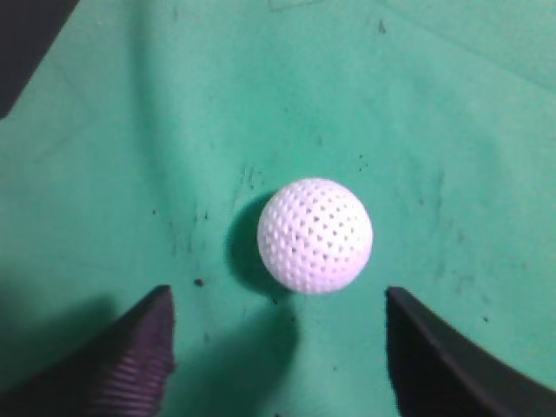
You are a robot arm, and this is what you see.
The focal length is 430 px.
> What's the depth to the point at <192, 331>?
0.18 metres
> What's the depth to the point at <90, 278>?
0.18 metres
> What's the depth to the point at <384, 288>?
0.18 metres
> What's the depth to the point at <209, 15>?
0.17 metres
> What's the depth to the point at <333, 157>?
0.18 metres
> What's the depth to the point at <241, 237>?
0.18 metres
